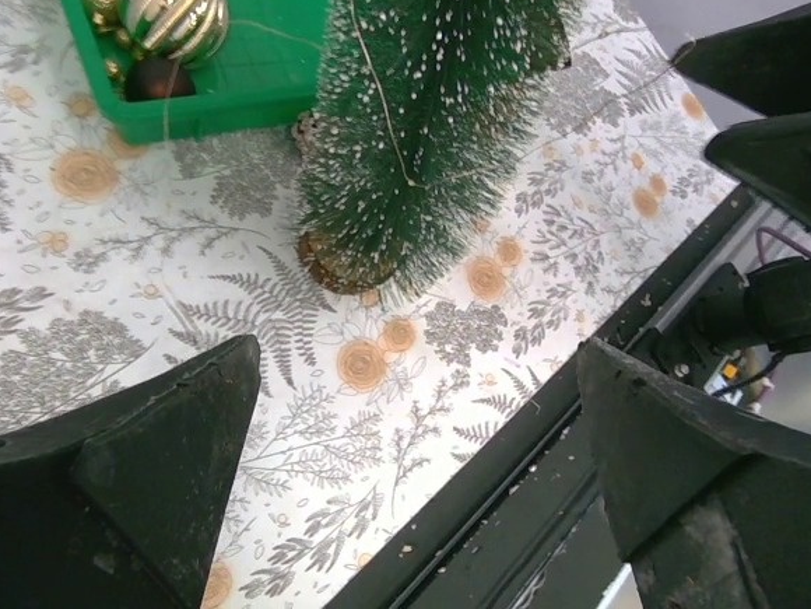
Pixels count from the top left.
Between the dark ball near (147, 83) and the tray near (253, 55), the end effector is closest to the dark ball.
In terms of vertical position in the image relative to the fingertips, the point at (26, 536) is further down.
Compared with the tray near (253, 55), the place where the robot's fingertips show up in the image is lower.
